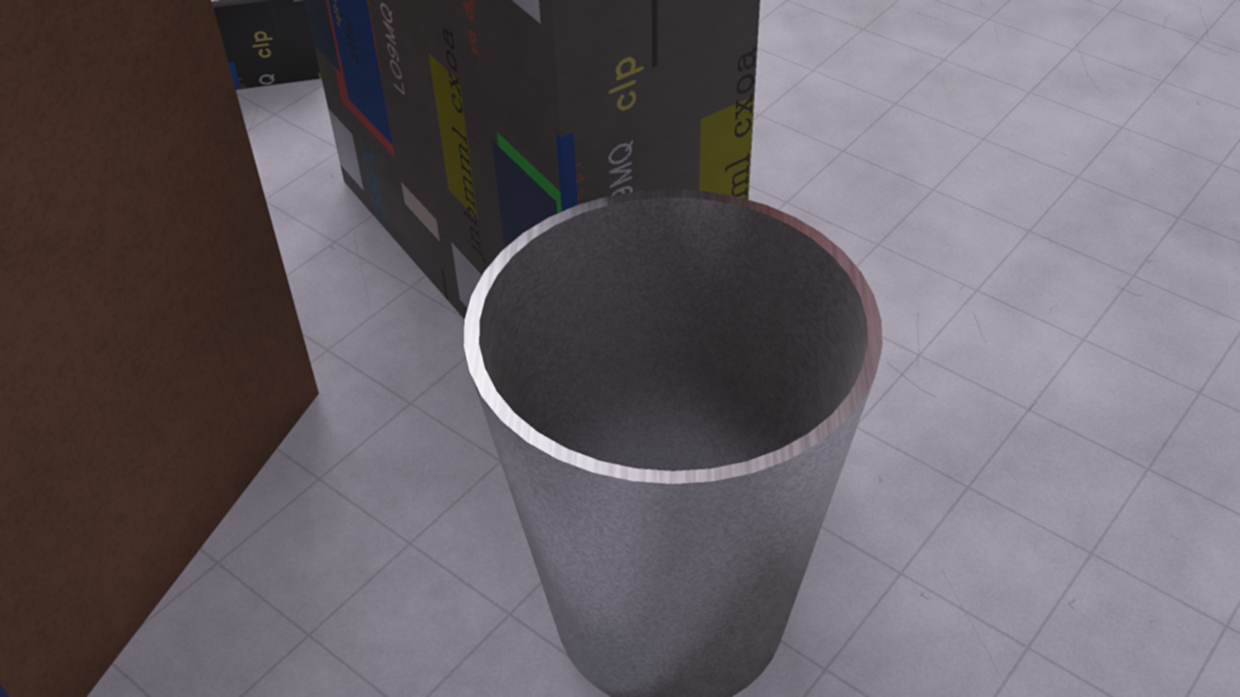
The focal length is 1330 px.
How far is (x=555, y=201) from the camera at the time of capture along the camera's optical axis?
1.080 ft

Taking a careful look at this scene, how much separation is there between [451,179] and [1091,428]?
0.669 feet

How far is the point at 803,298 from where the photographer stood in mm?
305

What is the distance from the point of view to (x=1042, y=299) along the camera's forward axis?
1.429 feet

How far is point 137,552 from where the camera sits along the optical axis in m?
0.34

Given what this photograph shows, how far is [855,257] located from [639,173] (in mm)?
141

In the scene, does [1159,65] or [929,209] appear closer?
[929,209]

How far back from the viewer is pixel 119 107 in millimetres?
295

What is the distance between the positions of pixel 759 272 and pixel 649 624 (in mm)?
85

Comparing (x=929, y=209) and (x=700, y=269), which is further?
(x=929, y=209)

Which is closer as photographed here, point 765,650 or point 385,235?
point 765,650

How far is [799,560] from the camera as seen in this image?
299mm

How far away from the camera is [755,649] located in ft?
1.05

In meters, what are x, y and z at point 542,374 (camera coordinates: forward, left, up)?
(0.318, 0.019, -0.006)

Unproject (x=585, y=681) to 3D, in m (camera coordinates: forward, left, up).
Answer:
(0.341, 0.009, -0.086)

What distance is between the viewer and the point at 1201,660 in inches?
13.42

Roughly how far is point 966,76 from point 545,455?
0.34 metres
